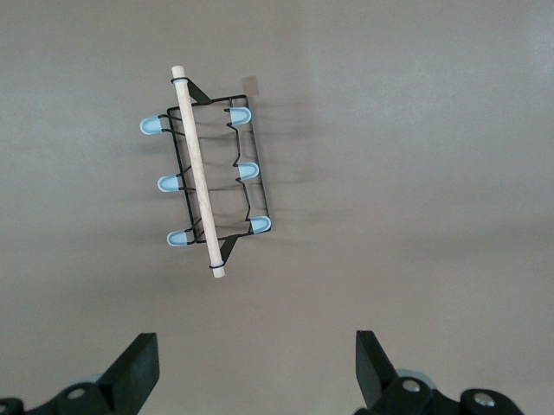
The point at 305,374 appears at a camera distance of 62.5 cm.
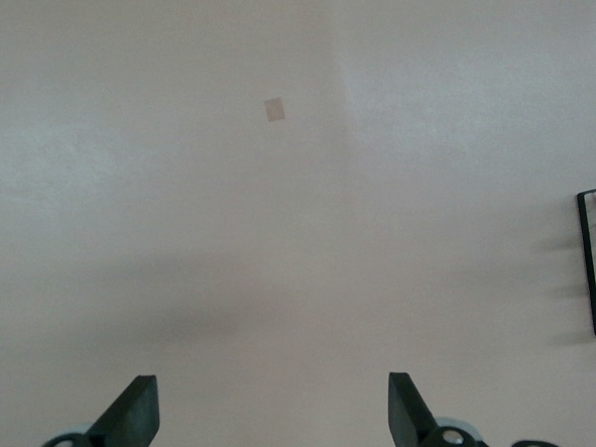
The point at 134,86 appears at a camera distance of 54.8 cm.
